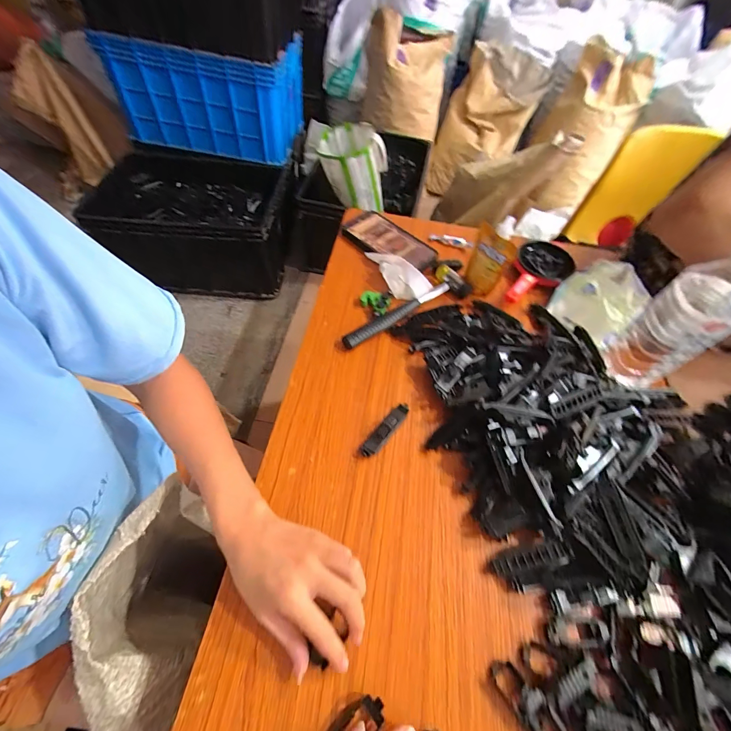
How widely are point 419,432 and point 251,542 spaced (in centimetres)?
20.8

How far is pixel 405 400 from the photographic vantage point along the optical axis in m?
0.42

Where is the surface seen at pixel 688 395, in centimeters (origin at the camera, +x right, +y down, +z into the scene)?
(44.0, 4.0, 45.7)

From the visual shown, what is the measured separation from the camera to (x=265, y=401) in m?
1.10

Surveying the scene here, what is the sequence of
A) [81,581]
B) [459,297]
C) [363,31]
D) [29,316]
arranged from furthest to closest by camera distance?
[363,31], [459,297], [81,581], [29,316]

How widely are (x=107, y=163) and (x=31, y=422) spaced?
1856 millimetres

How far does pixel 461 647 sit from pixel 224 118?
1635 mm

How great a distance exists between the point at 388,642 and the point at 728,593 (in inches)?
12.42

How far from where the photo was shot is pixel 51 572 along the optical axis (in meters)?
0.26

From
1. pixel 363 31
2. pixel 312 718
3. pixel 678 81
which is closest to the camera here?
pixel 312 718

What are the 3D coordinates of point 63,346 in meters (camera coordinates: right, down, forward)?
(-0.216, -0.014, 0.240)

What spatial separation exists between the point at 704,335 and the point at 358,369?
374 mm

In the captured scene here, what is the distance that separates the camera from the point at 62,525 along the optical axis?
25.8 centimetres

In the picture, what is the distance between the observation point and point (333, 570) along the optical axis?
10.55 inches

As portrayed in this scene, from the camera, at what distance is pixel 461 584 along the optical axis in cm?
31.8

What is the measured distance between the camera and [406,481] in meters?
0.36

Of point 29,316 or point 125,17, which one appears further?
point 125,17

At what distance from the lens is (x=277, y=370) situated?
1.17 meters

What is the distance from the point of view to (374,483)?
1.186 feet

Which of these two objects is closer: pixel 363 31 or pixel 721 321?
pixel 721 321

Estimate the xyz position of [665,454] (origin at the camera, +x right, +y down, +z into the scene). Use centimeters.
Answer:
(35.8, 10.6, 40.0)

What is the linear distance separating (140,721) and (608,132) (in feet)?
7.03

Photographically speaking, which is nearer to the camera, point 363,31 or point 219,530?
point 219,530
